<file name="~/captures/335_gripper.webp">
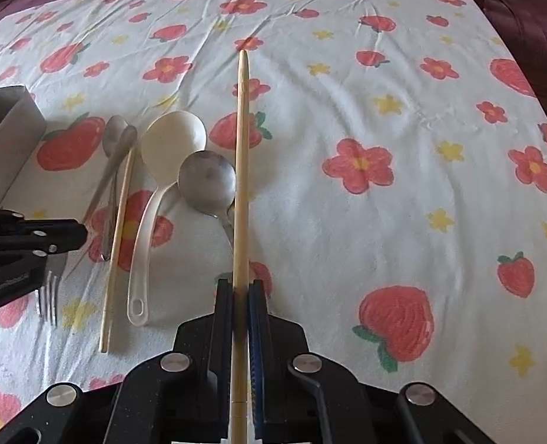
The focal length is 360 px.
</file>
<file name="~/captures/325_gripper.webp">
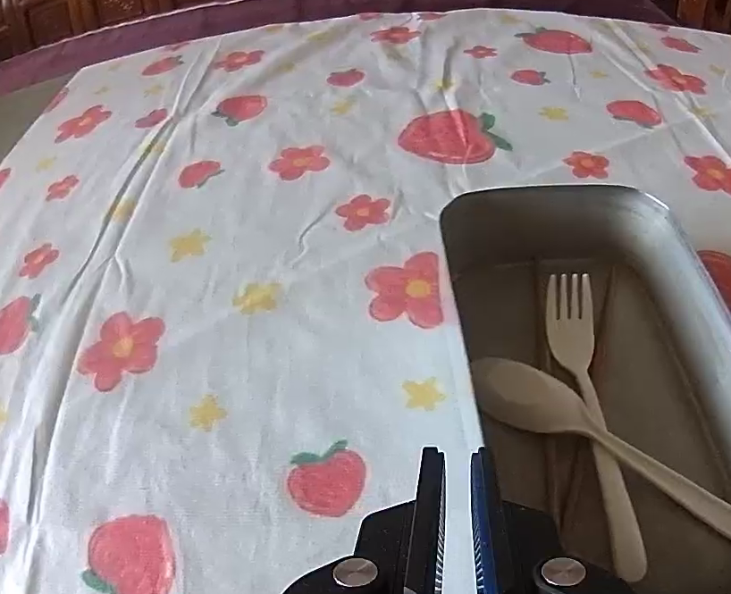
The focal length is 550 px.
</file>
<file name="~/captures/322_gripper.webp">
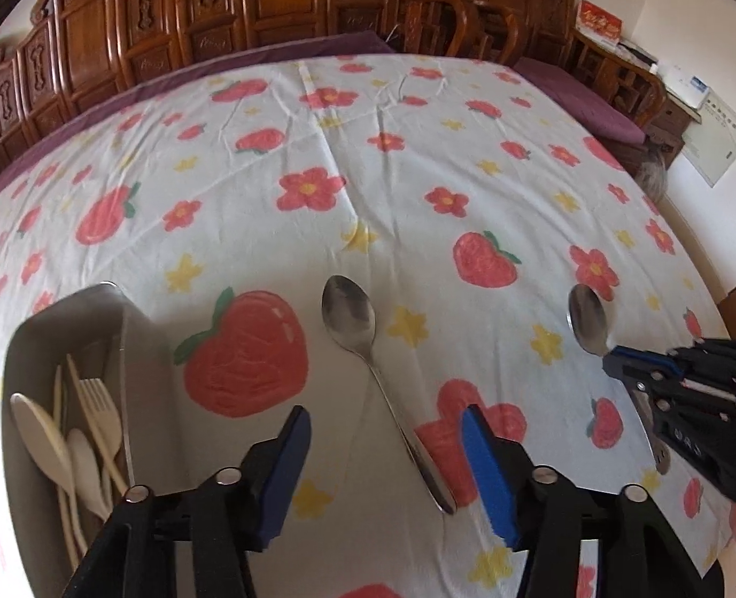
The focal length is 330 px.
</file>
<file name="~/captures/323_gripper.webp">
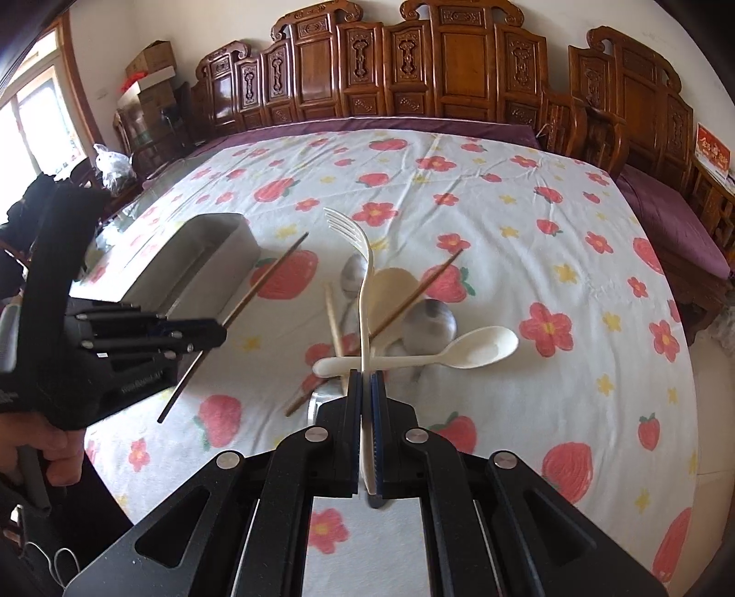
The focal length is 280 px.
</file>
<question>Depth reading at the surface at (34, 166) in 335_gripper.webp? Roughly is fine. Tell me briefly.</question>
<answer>Depth: 30 centimeters.</answer>
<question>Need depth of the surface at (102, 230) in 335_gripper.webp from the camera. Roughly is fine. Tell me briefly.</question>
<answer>25 centimeters from the camera.</answer>
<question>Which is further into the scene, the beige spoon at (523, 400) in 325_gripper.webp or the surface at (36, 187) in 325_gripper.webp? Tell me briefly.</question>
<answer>The surface at (36, 187) in 325_gripper.webp is further.</answer>
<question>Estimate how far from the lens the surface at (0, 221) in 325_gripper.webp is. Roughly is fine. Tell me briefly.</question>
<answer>41 centimeters, roughly.</answer>
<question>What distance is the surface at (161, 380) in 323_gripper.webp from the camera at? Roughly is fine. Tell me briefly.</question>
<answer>Maybe 11 centimeters.</answer>
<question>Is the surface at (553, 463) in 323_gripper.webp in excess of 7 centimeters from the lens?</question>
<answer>Yes.</answer>
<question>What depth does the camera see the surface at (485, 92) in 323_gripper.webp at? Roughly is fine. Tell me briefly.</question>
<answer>82 centimeters or so.</answer>
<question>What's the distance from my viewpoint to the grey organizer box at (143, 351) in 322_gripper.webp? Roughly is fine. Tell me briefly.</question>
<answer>I'd estimate 14 centimeters.</answer>
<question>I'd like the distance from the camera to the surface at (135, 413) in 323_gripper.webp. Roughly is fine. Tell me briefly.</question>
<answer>It's 21 centimeters away.</answer>
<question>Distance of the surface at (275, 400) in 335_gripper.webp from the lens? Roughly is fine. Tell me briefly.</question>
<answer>That's 7 centimeters.</answer>
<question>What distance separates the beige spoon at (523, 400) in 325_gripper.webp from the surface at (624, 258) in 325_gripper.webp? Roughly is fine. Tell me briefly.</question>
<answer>About 12 centimeters apart.</answer>
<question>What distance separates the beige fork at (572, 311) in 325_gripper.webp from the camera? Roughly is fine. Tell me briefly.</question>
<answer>Roughly 26 centimeters.</answer>
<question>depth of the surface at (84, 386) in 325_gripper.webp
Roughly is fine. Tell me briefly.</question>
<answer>I'd say 28 centimeters.</answer>
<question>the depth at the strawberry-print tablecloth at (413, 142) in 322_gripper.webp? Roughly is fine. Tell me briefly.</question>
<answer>About 29 centimeters.</answer>
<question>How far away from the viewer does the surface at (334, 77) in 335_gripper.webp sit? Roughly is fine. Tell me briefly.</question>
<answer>34 centimeters from the camera.</answer>
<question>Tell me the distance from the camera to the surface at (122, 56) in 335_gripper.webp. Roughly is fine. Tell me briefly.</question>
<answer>It's about 40 centimeters away.</answer>
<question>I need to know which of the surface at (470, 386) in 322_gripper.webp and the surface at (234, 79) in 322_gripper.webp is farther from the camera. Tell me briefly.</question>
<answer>The surface at (234, 79) in 322_gripper.webp is the farther one.</answer>
